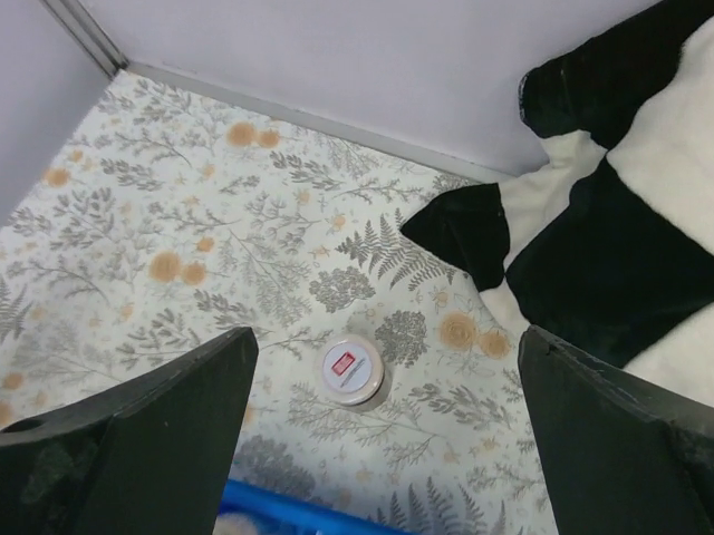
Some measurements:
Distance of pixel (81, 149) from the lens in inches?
The distance between the camera and pixel (81, 149) comes out to 27.2 inches.
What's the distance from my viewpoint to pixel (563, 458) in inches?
Looking through the camera, pixel (563, 458) is about 4.2 inches away.
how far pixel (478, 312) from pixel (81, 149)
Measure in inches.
The real-world distance between pixel (478, 312) and pixel (81, 149) is approximately 22.9 inches.
